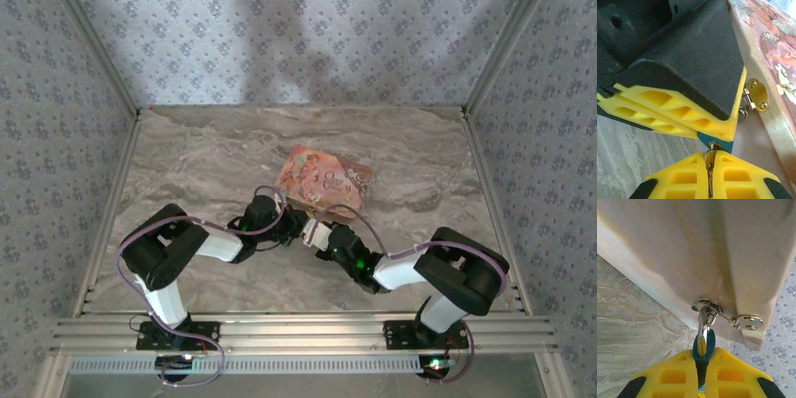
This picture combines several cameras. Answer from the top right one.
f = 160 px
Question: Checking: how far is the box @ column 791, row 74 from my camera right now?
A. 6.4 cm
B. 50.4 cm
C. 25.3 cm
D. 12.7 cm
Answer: D. 12.7 cm

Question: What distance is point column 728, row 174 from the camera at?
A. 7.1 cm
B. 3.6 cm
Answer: A. 7.1 cm

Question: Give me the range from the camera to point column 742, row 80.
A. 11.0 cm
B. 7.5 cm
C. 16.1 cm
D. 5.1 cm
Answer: B. 7.5 cm

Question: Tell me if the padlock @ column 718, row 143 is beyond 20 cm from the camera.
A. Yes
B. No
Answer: B. No

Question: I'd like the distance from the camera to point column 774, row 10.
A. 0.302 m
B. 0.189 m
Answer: B. 0.189 m

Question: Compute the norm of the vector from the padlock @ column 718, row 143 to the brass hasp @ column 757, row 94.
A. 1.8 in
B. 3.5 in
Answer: A. 1.8 in

